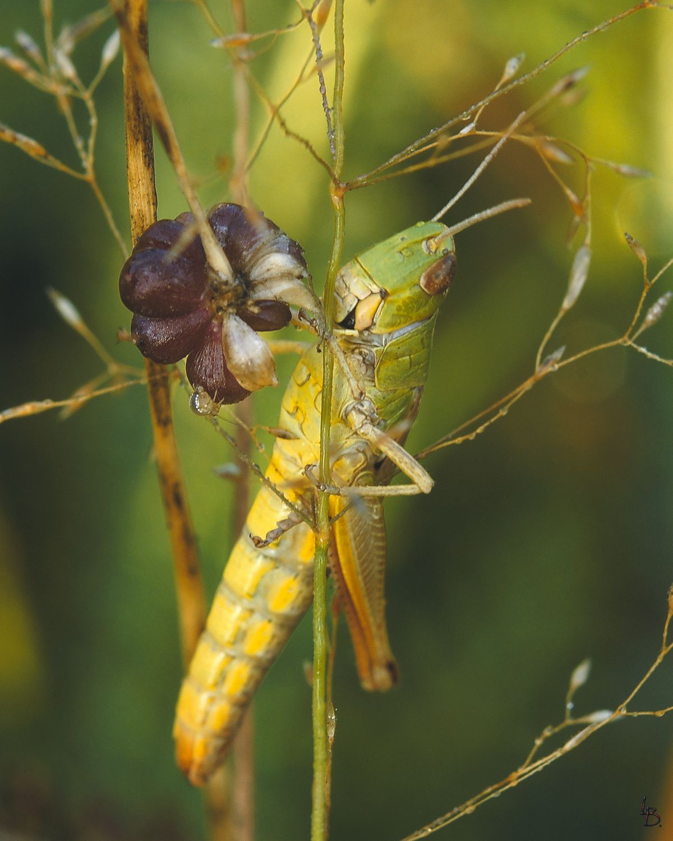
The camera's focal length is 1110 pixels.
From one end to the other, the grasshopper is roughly 0.9 inches.
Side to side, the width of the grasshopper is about 0.2 inches.
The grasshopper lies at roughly 1.7 inches from the camera.
